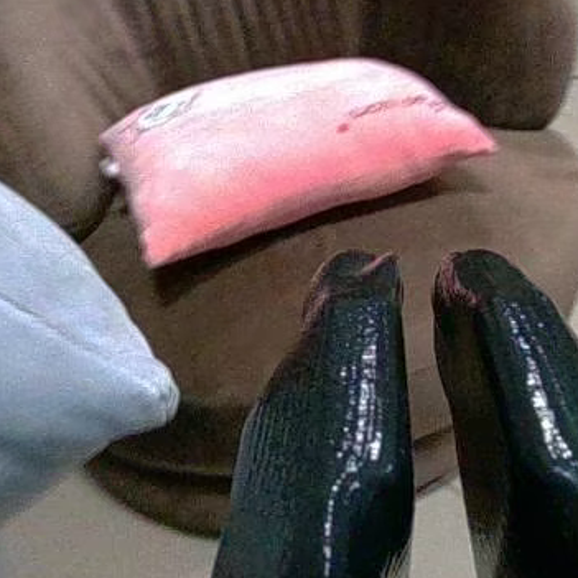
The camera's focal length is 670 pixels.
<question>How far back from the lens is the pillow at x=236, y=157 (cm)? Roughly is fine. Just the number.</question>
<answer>68</answer>
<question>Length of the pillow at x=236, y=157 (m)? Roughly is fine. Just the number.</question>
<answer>0.36</answer>
